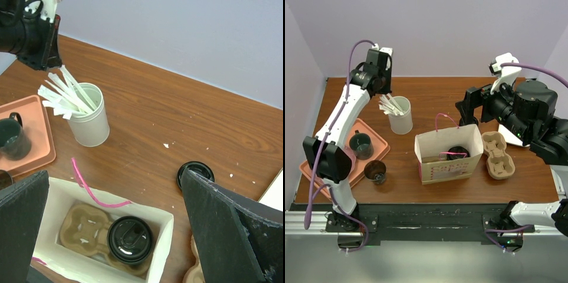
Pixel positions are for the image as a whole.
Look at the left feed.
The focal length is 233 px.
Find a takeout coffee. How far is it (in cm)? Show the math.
Pixel: (130, 238)
Endpoints: (130, 216), (130, 265)
Apparent size = 265 - 216 = 49 px
True size ≈ 8.7 cm
Distance = focal length * true size / apparent size = 233 * 8.7 / 49 = 41.4 cm
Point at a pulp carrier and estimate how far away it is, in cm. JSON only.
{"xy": [82, 227], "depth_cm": 57.3}
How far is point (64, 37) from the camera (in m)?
0.904
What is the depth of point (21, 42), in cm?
35.4
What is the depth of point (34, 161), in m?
0.632
